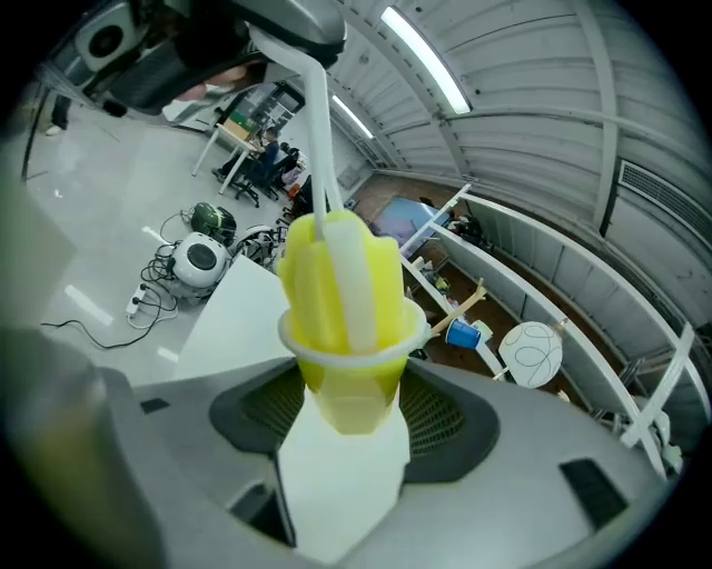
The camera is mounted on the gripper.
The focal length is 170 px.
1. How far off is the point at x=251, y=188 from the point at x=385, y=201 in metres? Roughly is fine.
2.9 m
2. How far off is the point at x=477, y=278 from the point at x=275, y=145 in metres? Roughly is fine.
3.1 m
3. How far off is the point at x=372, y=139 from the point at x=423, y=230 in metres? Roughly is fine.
3.9 m
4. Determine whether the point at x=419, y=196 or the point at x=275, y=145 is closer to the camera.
the point at x=275, y=145
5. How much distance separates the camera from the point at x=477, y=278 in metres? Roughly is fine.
1.4 m
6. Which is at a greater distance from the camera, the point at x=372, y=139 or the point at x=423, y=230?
the point at x=372, y=139
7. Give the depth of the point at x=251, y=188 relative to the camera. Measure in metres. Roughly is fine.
2.7 m
